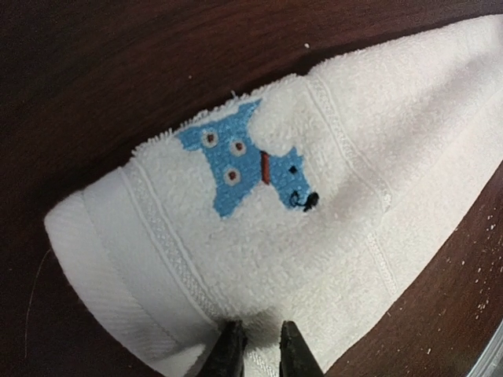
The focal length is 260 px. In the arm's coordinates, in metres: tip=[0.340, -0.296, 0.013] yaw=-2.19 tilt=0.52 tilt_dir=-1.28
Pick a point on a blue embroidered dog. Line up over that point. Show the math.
Blue embroidered dog: pixel (240, 165)
Going straight down, the gripper lands at: (260, 333)
Gap right in the image ≈ -0.009 m
Gap up in the image ≈ 0.064 m
Image right, in the arm's axes = (cos(yaw), sin(yaw)) = (cos(-2.19), sin(-2.19)) = (-0.580, -0.814)
Image up, in the arm's axes = (-sin(yaw), cos(yaw)) = (0.814, -0.580)
Move = gap right · image right + gap up · image up = -0.009 · (-0.580, -0.814) + 0.064 · (0.814, -0.580) = (0.057, -0.030) m
Target = tip + move = (0.340, -0.296) + (0.057, -0.030) = (0.397, -0.326) m
Length of the move = √(0.057² + (-0.030)²) = 0.064 m
Already lined up (within 0.02 m)? 0.064 ≥ 0.02, so no
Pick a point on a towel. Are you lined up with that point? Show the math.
Towel: pixel (297, 203)
Going straight down, the gripper lands at: (260, 333)
Gap right in the image ≈ 0.012 m
Gap up in the image ≈ 0.050 m
Image right, in the arm's axes = (cos(yaw), sin(yaw)) = (cos(-2.19), sin(-2.19)) = (-0.580, -0.814)
Image up, in the arm's axes = (-sin(yaw), cos(yaw)) = (0.814, -0.580)
Move = gap right · image right + gap up · image up = 0.012 · (-0.580, -0.814) + 0.050 · (0.814, -0.580) = (0.034, -0.039) m
Target = tip + move = (0.340, -0.296) + (0.034, -0.039) = (0.374, -0.335) m
Length of the move = √(0.034² + (-0.039)²) = 0.052 m
Lined up (within 0.02 m)? 0.052 ≥ 0.02, so no
